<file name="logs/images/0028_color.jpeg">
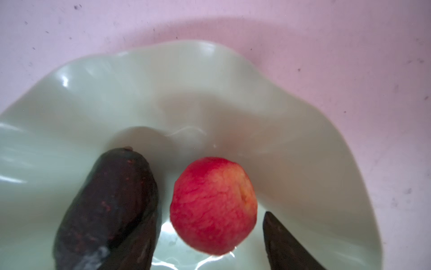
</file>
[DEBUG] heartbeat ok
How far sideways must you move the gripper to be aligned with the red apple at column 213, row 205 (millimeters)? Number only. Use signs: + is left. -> -2
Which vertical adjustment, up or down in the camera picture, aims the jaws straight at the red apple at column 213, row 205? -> up
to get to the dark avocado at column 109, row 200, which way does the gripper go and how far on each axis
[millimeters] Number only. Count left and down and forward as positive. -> 55, -18, -2
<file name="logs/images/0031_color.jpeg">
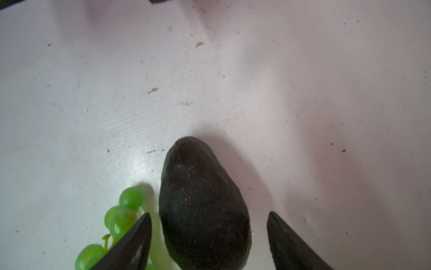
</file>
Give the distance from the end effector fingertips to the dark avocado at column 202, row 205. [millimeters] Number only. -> 17
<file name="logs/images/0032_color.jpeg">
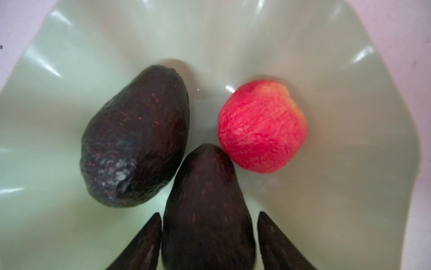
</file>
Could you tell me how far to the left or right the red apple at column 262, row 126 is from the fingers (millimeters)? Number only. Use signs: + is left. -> -32
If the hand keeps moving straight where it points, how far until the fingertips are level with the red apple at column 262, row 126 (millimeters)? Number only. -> 21
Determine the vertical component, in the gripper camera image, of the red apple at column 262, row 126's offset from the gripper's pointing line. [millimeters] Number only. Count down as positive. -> -50
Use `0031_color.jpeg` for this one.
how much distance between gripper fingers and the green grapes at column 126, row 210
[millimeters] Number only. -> 64
